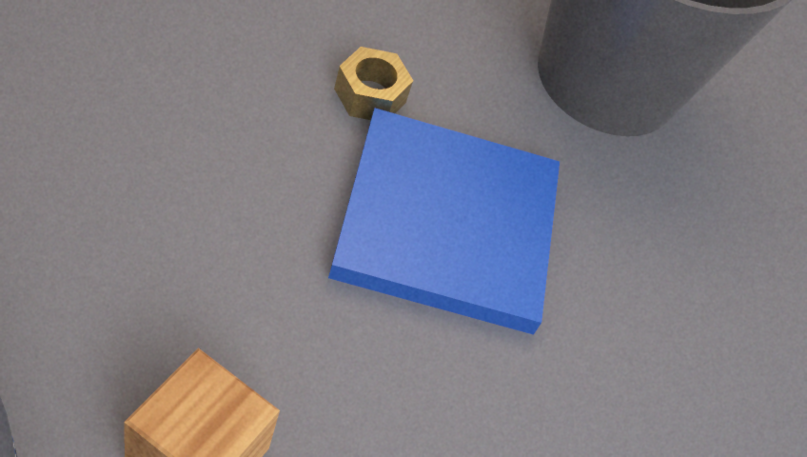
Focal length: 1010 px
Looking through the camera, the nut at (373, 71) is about 408 millimeters away.
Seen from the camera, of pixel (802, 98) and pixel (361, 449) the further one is pixel (802, 98).
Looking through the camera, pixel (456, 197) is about 376 millimeters away.
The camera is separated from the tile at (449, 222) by 369 millimeters.
